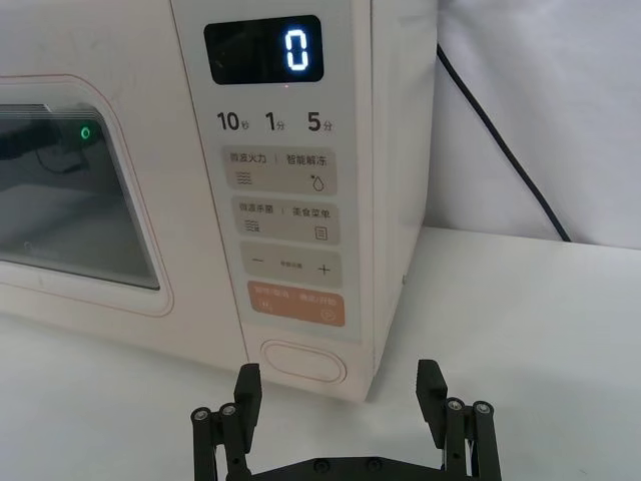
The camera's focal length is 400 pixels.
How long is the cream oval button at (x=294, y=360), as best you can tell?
I'd put the cream oval button at (x=294, y=360) at 5.6 centimetres.
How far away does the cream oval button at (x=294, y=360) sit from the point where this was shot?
The cream oval button at (x=294, y=360) sits about 25.2 centimetres away.
